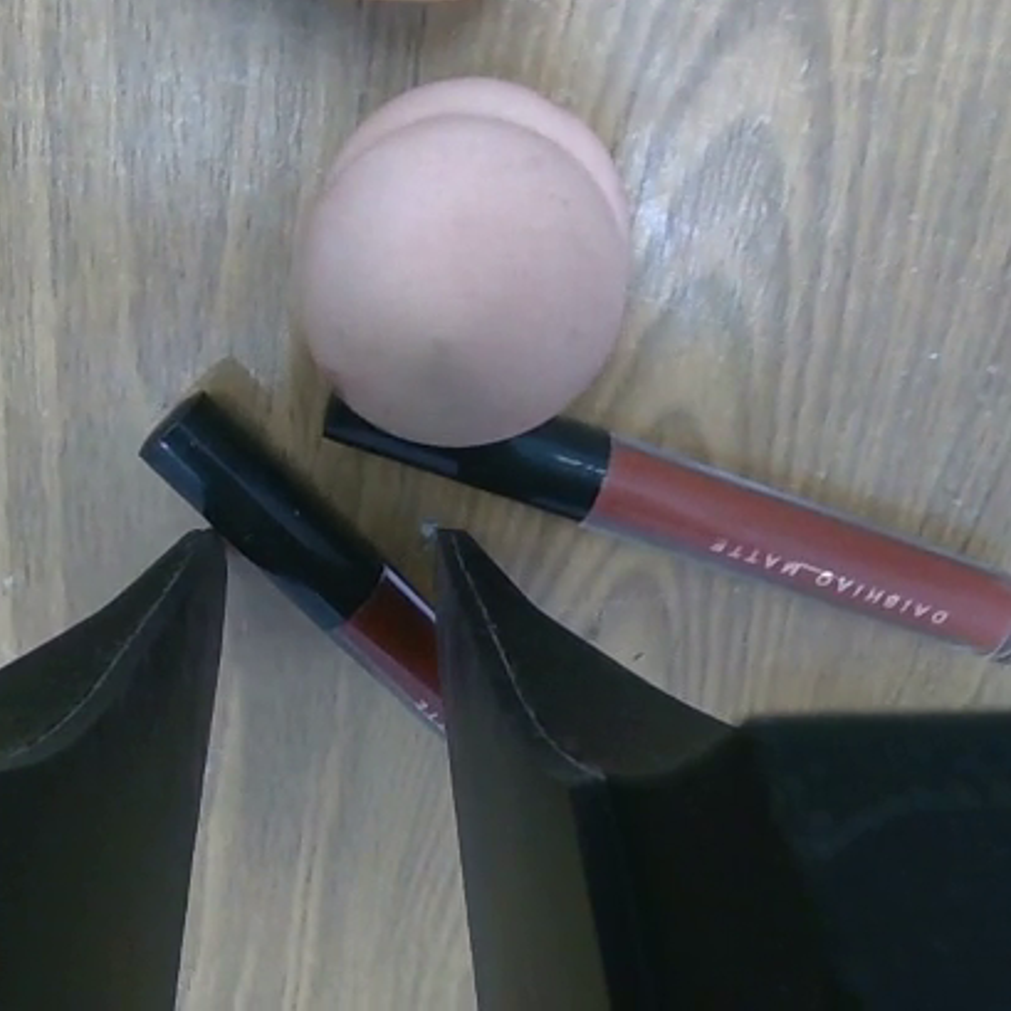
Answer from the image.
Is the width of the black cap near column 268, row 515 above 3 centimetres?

No.

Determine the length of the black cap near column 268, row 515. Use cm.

4.0 centimetres.

